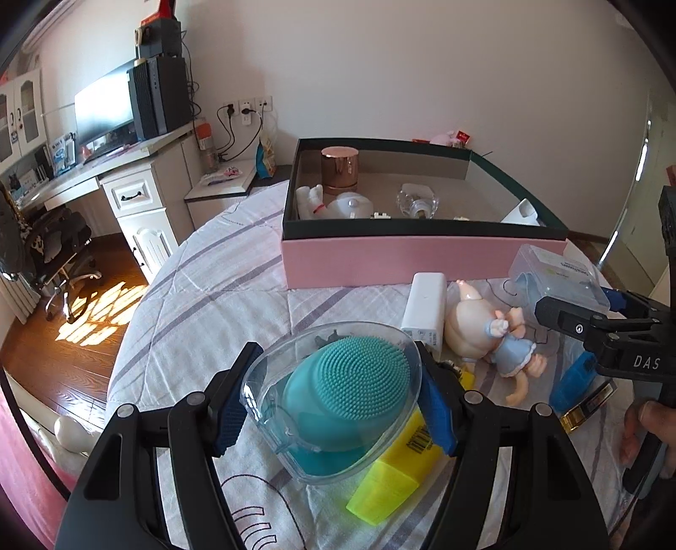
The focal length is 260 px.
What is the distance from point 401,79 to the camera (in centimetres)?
100.3

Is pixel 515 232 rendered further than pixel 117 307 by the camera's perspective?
No

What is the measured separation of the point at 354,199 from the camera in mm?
211

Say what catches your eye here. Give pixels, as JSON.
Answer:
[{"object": "clear shell", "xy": [338, 402]}]

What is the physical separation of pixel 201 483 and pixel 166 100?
1.260 metres

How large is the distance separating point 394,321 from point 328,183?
0.202m

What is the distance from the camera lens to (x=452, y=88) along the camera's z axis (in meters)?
1.016

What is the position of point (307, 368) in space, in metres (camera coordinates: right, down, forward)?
(-0.009, 0.032, 0.087)

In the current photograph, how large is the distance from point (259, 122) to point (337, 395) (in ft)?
4.544

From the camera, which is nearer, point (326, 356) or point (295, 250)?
point (326, 356)

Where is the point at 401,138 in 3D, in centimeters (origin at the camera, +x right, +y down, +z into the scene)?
(37.6, -75.6, 123.5)

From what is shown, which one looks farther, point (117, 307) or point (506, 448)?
point (117, 307)

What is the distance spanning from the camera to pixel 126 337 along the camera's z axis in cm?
16.0

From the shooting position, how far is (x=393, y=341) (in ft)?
0.337

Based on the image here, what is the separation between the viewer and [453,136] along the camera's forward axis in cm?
112.6

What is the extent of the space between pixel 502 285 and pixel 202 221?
1.190 metres

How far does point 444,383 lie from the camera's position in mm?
82

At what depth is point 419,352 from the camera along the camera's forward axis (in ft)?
0.330
